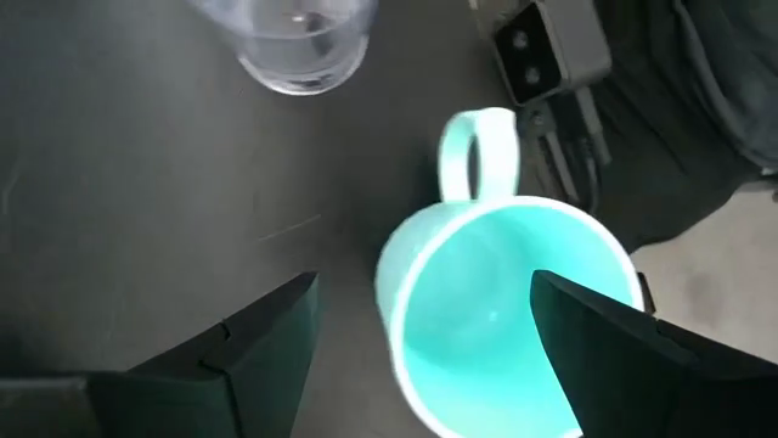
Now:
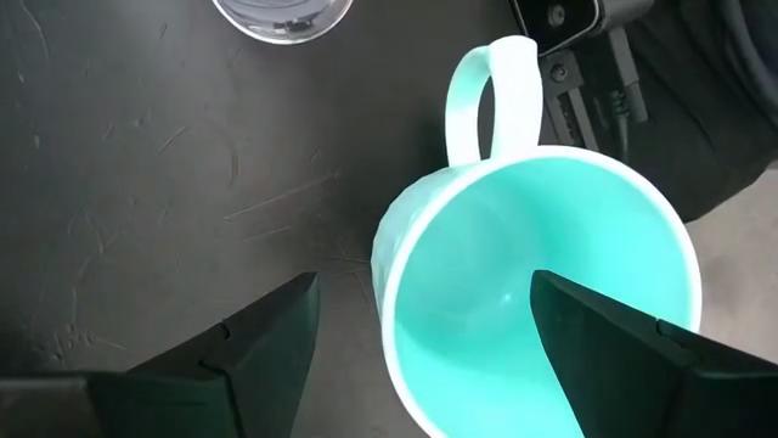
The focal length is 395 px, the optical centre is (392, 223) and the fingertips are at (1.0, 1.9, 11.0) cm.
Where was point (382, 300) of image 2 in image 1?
[389, 318]
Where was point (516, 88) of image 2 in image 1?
[497, 149]
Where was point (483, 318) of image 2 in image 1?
[477, 333]
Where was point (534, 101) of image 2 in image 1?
[510, 161]
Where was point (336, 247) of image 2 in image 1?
[342, 269]
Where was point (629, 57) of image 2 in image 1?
[593, 111]
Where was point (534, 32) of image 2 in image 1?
[515, 86]
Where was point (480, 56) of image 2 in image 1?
[467, 119]
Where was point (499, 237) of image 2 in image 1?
[487, 263]
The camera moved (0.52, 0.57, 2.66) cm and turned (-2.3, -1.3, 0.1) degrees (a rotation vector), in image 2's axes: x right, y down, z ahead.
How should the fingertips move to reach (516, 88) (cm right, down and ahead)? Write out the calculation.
Match in image 1: (497, 149)
Lens distortion: small
With the camera's turn undone = (497, 149) rotated by (2.3, 1.3, -0.1) degrees = (507, 132)
Parallax in y = 132 - 88 = 44 px
Pixels from centre = 132 - 223 = -91 px
Depth = (focal length * move down - pixels from centre * move ahead) / parallax = (395 * 0.57 - (-91) * 2.66) / 44 = (225.15 - (-242.06)) / 44 = 467.21 / 44 = 10.6 cm
Right of the camera = (x - centre x) * depth / focal length = (516 - 392) * 10.6 / 395 = 3.3 cm
Down from the camera = (y - centre y) * depth / focal length = (88 - 223) * 10.6 / 395 = -3.6 cm
Offset = (right, down, depth) - fingertips = (3.3, -3.6, 10.6) - (1.0, 1.9, 11.0) = (2.3, -5.5, -0.4) cm
Would the fingertips close on that exact spot? no
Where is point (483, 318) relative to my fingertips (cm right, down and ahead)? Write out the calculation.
Match in image 1: (477, 333)
Lens distortion: small
With the camera's turn undone = (477, 333) rotated by (2.3, 1.3, -0.1) degrees = (486, 316)
Parallax in x = 486 - 483 = 3 px, too small to triangulate
Depth by eye ≈ 19.5 cm
Right of the camera = (x - centre x) * depth / focal length = (483 - 392) * 19.5 / 395 = 4.5 cm
Down from the camera = (y - centre y) * depth / focal length = (318 - 223) * 19.5 / 395 = 4.7 cm
Offset = (right, down, depth) - fingertips = (4.5, 4.7, 19.5) - (1.0, 1.9, 11.0) = (3.5, 2.8, 8.5) cm
Would the fingertips close on that exact spot? no
